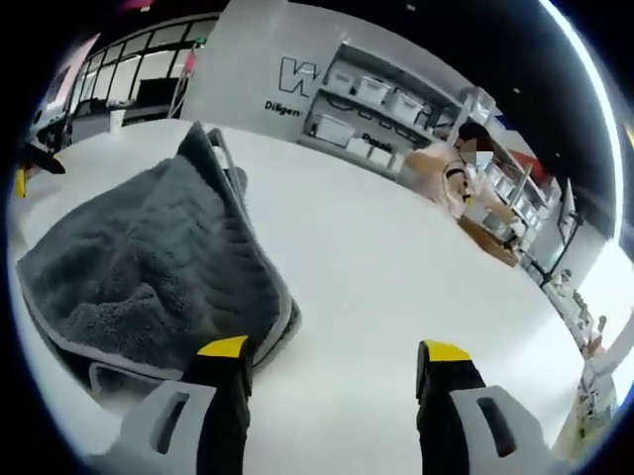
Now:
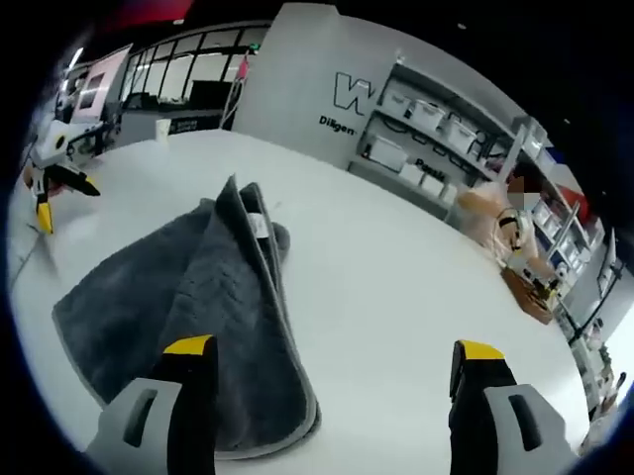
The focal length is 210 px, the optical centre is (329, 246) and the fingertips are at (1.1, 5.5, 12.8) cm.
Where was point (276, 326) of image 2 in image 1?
[240, 233]
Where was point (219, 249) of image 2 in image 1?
[183, 176]
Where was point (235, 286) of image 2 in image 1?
[197, 199]
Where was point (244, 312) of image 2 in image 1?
[206, 221]
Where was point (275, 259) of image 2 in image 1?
[238, 187]
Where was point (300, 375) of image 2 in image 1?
[270, 273]
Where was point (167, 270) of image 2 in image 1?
[129, 208]
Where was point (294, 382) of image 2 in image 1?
[263, 281]
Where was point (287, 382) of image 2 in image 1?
[255, 281]
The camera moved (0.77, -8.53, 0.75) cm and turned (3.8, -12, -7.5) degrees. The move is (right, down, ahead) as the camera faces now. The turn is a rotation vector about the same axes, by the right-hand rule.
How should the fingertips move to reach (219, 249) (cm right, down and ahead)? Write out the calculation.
Match in image 1: (183, 176)
Lens distortion: too large to triangulate
Estimated depth ≈ 20.4 cm
Right of the camera ≈ -11.9 cm
Down from the camera ≈ 0.4 cm
From the fingertips = (right, down, depth) - fingertips = (-11.9, 0.4, 20.4) - (1.1, 5.5, 12.8) = (-13.0, -5.1, 7.6) cm
Between the fingers? no
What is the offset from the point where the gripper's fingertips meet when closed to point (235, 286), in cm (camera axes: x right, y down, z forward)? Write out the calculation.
Match in image 1: (197, 199)
Lens distortion: too large to triangulate
Estimated depth ≈ 18.3 cm
Right of the camera ≈ -9.0 cm
Down from the camera ≈ 3.9 cm
From the fingertips = (right, down, depth) - fingertips = (-9.0, 3.9, 18.3) - (1.1, 5.5, 12.8) = (-10.1, -1.6, 5.5) cm
Between the fingers? no
